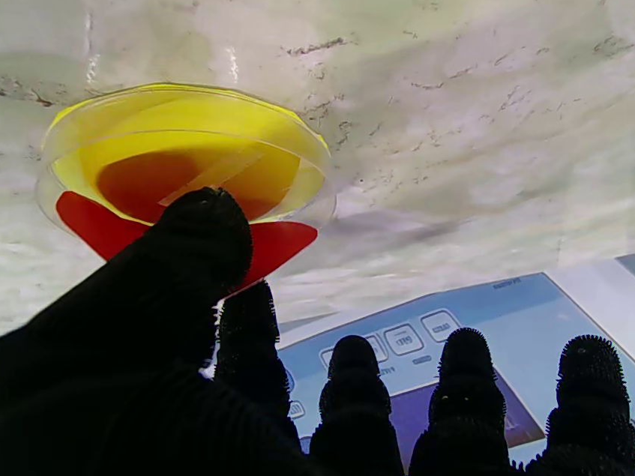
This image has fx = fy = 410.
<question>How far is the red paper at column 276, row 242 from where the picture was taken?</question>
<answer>13.1 centimetres</answer>
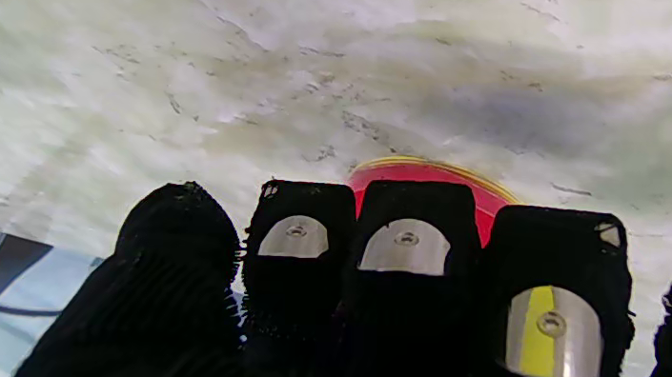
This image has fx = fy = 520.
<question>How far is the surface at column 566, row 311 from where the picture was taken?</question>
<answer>7.1 centimetres</answer>
